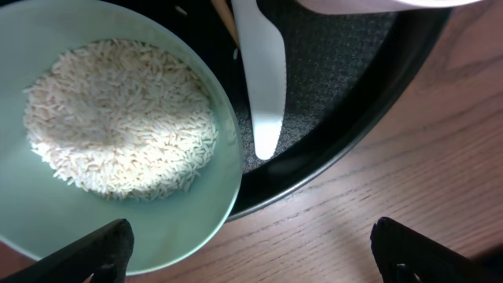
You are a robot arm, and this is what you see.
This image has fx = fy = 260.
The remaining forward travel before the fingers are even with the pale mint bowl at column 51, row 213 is 1.1 inches.
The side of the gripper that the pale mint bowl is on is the left.
